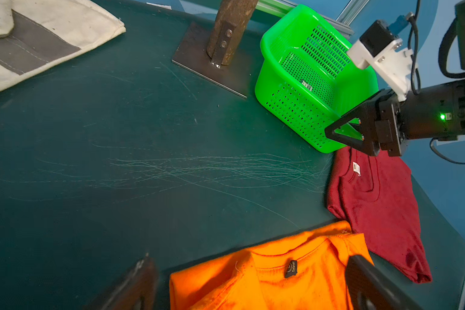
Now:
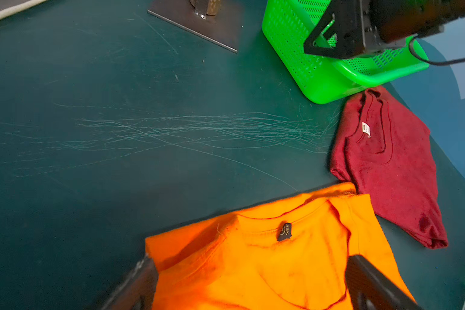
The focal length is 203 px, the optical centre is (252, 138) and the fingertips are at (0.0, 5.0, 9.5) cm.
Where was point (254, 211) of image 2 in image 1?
[263, 248]
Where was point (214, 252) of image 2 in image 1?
[233, 289]
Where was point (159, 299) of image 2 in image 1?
out of view
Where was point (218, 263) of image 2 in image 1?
[236, 299]
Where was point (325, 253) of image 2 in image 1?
[326, 289]
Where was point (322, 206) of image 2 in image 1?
[323, 244]
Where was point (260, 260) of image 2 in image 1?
[270, 296]
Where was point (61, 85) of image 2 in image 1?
[98, 127]
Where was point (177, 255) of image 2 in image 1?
[200, 290]
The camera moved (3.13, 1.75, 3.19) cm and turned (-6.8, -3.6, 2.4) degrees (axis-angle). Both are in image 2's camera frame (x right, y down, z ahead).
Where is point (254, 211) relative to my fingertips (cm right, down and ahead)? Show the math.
Match in image 1: (263, 248)
Lens distortion: small
With the camera's turn undone = (263, 248) rotated by (6.8, 3.6, -2.4) degrees = (279, 218)
Disparity in x = 279 − 254 = 25 px
Pixels from centre = 279 − 252 = 27 px
Depth = (focal length × move right − pixels from centre × move ahead) / disparity = (203 × 3.13 − 27 × 3.19) / 25 = (635.39 − 86.13) / 25 = 549.26 / 25 = 22.0 cm
Right of the camera ≈ 0.1 cm
Down from the camera ≈ 7.4 cm
Offset = (right, down, depth) − fingertips = (0.1, 7.4, 22.0) − (0.0, 5.0, 9.5) = (0.1, 2.4, 12.5) cm
Between the fingers? no
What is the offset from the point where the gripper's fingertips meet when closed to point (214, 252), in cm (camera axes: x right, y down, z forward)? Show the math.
Match in image 1: (233, 289)
Lens distortion: small
With the camera's turn undone = (233, 289) rotated by (6.8, 3.6, -2.4) degrees = (252, 254)
Disparity in x = 252 − 214 = 38 px
Pixels from centre = 252 − 252 = 0 px
Depth = (focal length × move right − pixels from centre × move ahead) / disparity = (203 × 3.13 − 0 × 3.19) / 38 = (635.39 − 0) / 38 = 635.39 / 38 = 16.7 cm
Right of the camera ≈ -3.1 cm
Down from the camera ≈ 8.7 cm
Offset = (right, down, depth) − fingertips = (-3.1, 8.7, 16.7) − (0.0, 5.0, 9.5) = (-3.1, 3.7, 7.2) cm
Between the fingers? no
